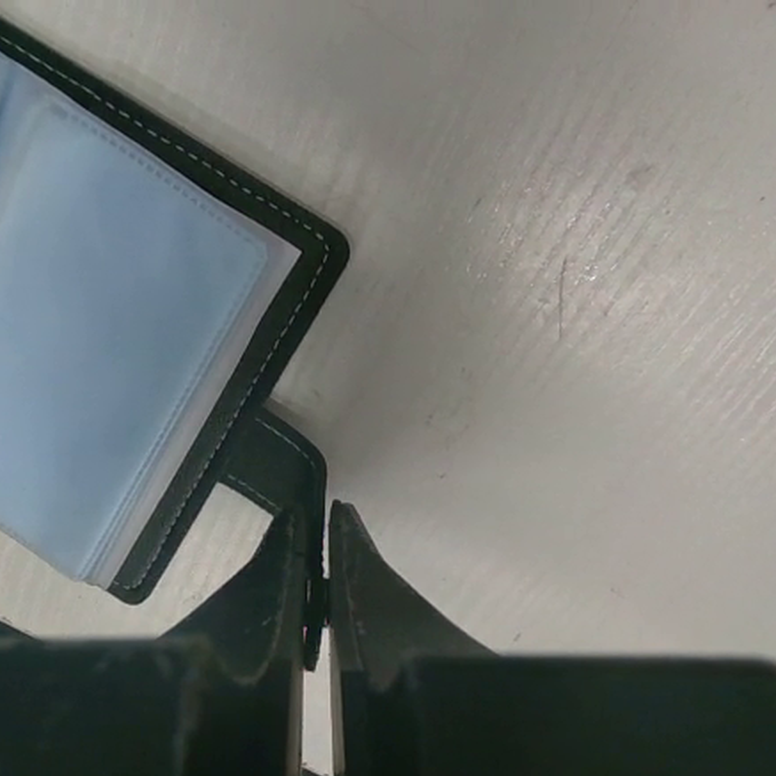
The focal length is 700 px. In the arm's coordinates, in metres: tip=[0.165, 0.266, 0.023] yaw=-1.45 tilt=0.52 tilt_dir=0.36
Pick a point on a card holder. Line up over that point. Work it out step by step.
Card holder: pixel (23, 285)
Where the gripper would land: (328, 491)
Offset right in the image: about -0.062 m
Offset up in the image: about 0.048 m
Image right, in the arm's axes = (cos(yaw), sin(yaw)) = (cos(-1.45), sin(-1.45)) = (0.121, -0.993)
Image up, in the arm's axes = (-sin(yaw), cos(yaw)) = (0.993, 0.121)
Move = offset right * image right + offset up * image up = -0.062 * (0.121, -0.993) + 0.048 * (0.993, 0.121) = (0.040, 0.067) m
Target = tip + move = (0.165, 0.266) + (0.040, 0.067) = (0.205, 0.333) m
Distance to move = sqrt(0.040^2 + 0.067^2) = 0.078 m
Lined up already (within 0.02 m)? 0.078 >= 0.02, so no
